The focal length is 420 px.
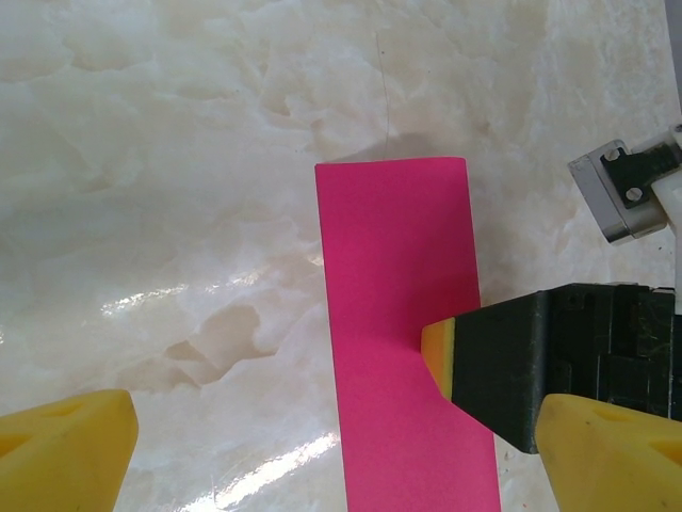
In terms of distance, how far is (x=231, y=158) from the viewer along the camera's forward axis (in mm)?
181

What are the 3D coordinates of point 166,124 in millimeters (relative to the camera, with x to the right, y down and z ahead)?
(-67, -54, 167)

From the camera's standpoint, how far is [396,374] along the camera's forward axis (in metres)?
0.225

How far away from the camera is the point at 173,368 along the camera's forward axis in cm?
16.3

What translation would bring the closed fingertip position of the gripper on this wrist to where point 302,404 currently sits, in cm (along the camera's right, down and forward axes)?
(-1.6, 3.3, 9.9)

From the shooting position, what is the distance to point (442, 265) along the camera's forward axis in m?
0.249

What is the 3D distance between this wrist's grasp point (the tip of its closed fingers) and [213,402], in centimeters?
9.5

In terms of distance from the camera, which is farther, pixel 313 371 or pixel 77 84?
pixel 313 371

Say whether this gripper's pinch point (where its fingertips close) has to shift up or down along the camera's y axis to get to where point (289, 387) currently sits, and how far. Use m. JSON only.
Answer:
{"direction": "down", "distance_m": 0.024}

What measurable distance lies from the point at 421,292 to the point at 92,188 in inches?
6.64

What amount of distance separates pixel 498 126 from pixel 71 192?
258 mm

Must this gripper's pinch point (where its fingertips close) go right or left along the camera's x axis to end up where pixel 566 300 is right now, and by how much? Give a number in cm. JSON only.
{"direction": "right", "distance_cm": 8.1}

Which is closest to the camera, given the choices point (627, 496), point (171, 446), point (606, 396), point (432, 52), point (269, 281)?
point (627, 496)

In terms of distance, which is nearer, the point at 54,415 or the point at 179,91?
the point at 54,415

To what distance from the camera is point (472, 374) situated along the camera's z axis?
0.164 meters

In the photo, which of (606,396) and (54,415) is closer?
(54,415)

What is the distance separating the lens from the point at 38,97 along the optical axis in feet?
0.471

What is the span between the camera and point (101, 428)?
3.23 inches

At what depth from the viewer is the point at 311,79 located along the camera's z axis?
0.675 ft

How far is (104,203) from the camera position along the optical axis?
6.03 inches

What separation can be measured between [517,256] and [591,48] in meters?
0.229

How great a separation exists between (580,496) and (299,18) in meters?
0.215

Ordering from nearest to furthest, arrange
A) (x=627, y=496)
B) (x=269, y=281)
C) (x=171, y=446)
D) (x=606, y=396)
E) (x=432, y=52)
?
(x=627, y=496), (x=606, y=396), (x=171, y=446), (x=269, y=281), (x=432, y=52)

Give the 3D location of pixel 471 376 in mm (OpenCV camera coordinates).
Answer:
(54, 46, 164)

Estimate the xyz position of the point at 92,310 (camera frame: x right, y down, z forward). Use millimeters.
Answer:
(-87, 18, 149)

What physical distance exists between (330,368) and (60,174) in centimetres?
13.8

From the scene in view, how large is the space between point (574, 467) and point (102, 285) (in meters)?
0.152
